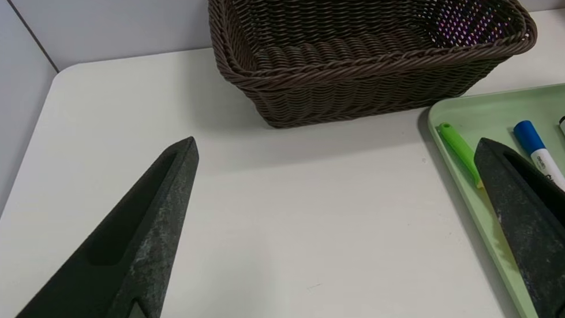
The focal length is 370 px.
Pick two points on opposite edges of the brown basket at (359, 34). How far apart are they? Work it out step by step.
Physical size ≈ 29.4 cm
Edges: (214, 50), (524, 10)
Apparent size = sqrt((524 - 214)^2 + (50 - 10)^2) = 313 px
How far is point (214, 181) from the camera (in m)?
0.37
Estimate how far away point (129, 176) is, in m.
0.38
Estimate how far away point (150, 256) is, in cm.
8.2
